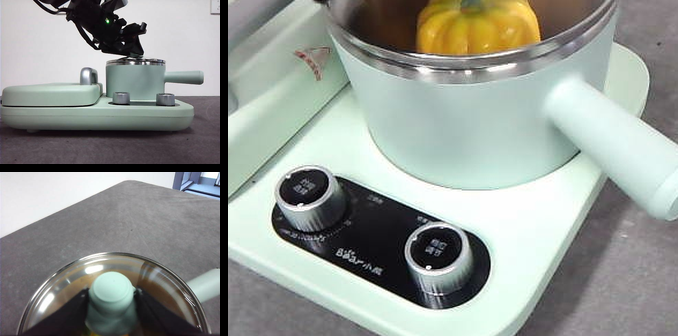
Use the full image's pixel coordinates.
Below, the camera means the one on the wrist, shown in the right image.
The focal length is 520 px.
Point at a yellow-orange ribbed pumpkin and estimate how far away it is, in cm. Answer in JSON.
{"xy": [477, 18], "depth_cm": 30.9}
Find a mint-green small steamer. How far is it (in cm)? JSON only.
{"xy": [477, 119], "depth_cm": 25.7}
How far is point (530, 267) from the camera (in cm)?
27.5
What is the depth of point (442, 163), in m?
0.290
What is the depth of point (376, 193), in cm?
30.6
